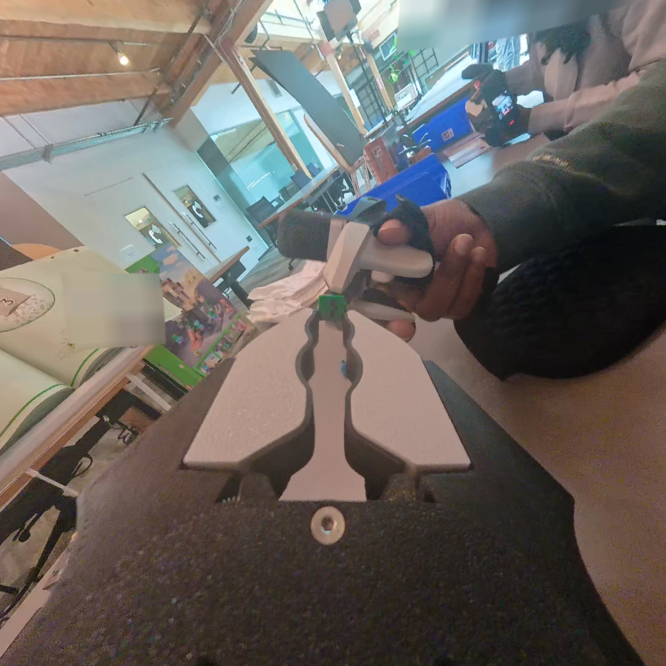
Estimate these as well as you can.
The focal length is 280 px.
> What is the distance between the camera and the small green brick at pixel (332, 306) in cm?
13.9 centimetres
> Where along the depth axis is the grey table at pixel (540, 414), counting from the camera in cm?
20.2 centimetres
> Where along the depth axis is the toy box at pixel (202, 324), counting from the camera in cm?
59.7 centimetres
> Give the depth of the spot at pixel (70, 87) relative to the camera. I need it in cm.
361.3 centimetres
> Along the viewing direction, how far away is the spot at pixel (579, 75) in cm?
62.2 centimetres
